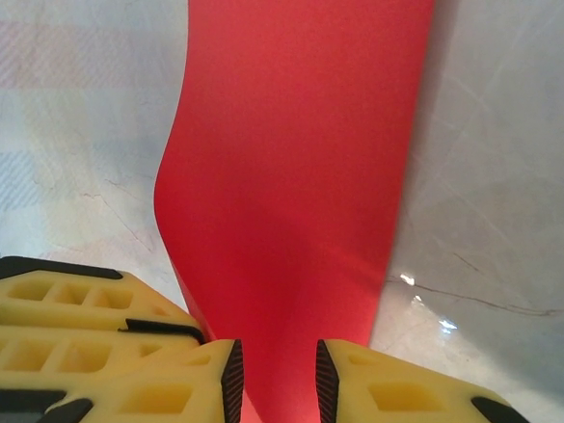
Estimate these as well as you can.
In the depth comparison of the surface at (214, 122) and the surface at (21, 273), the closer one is the surface at (21, 273).
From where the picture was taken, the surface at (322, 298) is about 12cm away.
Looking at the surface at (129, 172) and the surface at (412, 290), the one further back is the surface at (129, 172).
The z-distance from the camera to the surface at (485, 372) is 9cm.
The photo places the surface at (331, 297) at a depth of 12cm.
